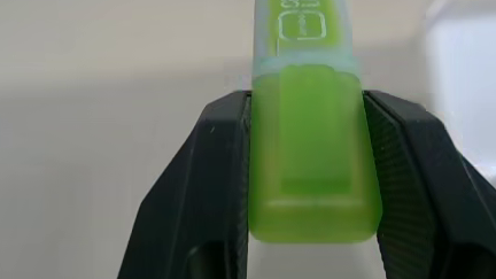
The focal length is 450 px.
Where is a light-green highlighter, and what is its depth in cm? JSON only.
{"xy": [307, 133], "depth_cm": 8.9}
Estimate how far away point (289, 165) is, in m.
0.084
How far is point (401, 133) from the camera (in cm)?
7.5
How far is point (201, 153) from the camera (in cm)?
7.2
